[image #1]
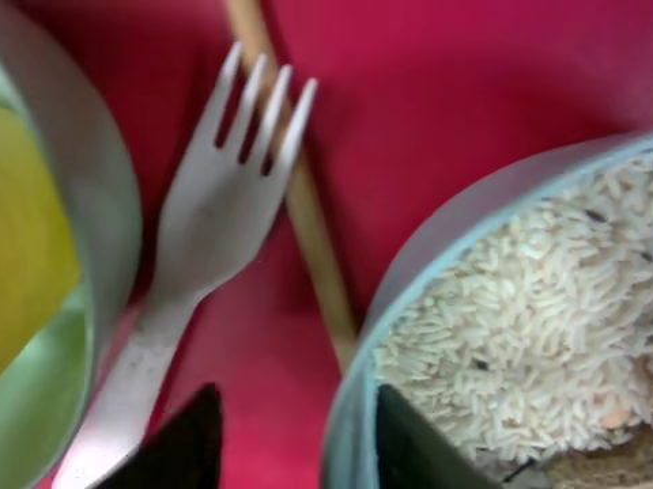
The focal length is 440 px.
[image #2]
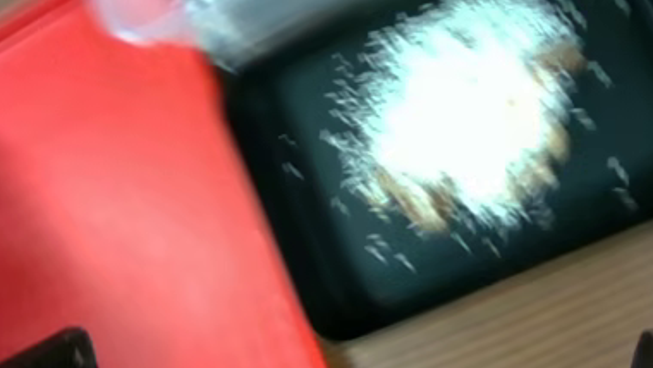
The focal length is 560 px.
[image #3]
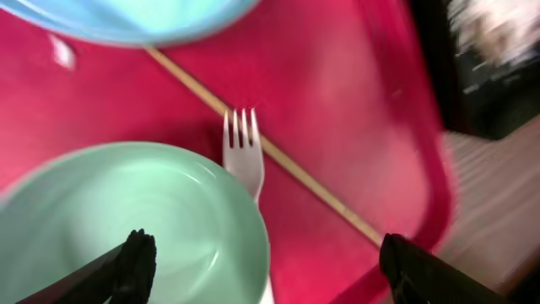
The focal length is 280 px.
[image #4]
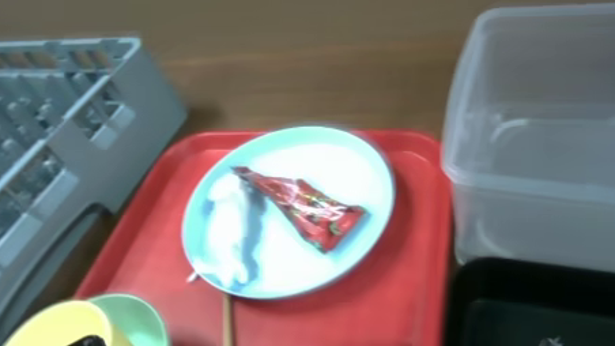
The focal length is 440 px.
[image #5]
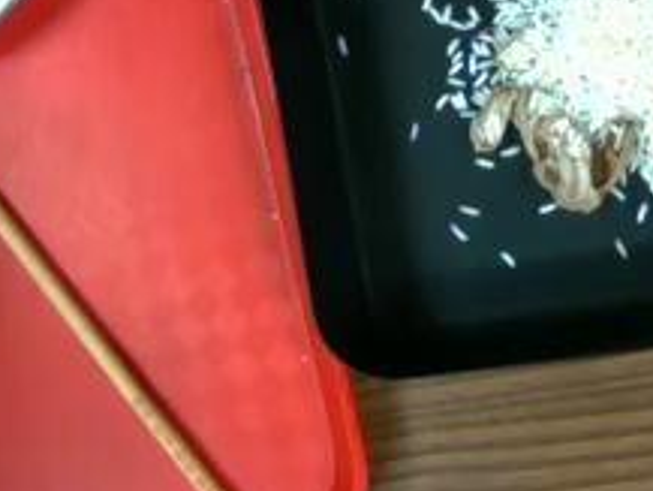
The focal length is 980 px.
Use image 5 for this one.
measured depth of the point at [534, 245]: 33.7 cm.
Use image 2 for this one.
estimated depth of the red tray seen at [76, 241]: 43.8 cm.
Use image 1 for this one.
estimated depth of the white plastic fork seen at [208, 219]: 10.2 cm.
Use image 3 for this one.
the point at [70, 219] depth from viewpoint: 13.8 cm.
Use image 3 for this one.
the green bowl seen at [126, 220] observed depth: 15.4 cm.
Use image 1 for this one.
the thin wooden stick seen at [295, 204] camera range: 10.3 cm.
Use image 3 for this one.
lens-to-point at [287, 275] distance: 19.8 cm.
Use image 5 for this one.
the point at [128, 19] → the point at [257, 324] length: 12.5 cm.
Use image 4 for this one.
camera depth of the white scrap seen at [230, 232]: 38.7 cm.
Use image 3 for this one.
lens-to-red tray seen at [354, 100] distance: 20.2 cm.
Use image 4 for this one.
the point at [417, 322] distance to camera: 29.9 cm.
